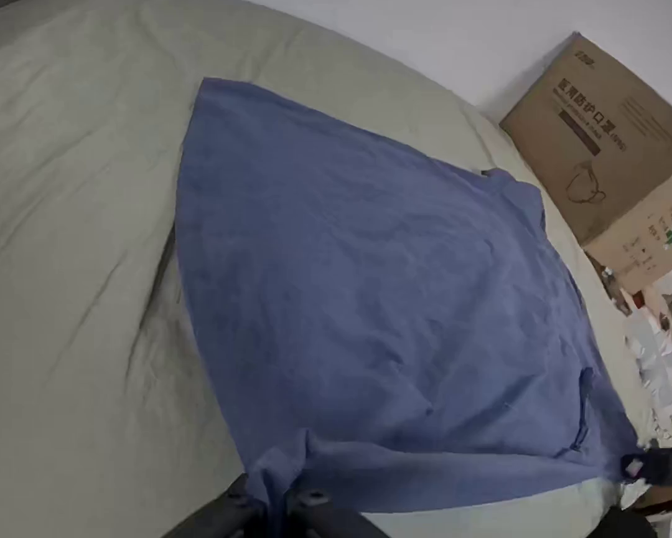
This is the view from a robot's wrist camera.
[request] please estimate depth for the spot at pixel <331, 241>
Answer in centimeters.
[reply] 31 centimeters
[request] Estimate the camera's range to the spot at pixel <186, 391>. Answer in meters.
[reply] 0.18 meters
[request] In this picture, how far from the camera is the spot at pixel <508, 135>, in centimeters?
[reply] 116 centimeters
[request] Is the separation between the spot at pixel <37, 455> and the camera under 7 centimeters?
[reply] nope
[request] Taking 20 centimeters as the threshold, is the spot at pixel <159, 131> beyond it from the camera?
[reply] yep
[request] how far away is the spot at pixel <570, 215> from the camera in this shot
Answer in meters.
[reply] 0.90 meters
